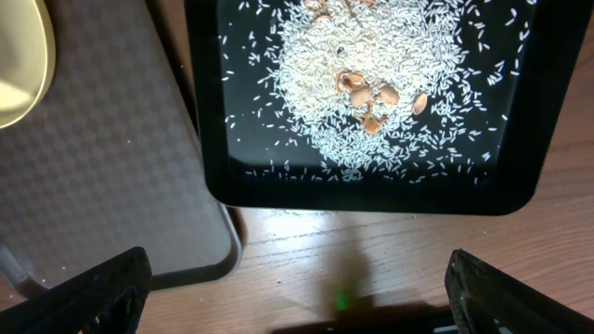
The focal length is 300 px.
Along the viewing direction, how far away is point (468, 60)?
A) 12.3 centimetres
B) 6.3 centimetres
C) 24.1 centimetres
C
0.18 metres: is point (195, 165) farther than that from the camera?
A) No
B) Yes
B
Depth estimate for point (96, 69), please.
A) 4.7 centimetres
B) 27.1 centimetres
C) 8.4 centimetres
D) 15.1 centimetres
B
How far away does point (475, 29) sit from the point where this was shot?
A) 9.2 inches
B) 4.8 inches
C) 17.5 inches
A
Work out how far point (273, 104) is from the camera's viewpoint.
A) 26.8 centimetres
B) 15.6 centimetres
A
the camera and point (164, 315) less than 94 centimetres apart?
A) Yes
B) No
A
